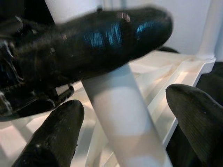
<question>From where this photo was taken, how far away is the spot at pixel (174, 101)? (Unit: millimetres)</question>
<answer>91</answer>
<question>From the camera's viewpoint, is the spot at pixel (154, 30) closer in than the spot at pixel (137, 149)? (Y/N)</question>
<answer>Y</answer>
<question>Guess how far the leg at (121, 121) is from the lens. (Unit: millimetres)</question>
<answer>85</answer>
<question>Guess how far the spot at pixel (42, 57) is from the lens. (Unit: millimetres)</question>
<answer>64</answer>
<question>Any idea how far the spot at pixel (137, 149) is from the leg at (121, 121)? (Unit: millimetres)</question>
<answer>21</answer>
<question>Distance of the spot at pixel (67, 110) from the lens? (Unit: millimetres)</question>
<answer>79</answer>
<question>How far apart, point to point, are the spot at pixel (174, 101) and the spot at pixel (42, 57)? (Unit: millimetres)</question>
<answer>80</answer>
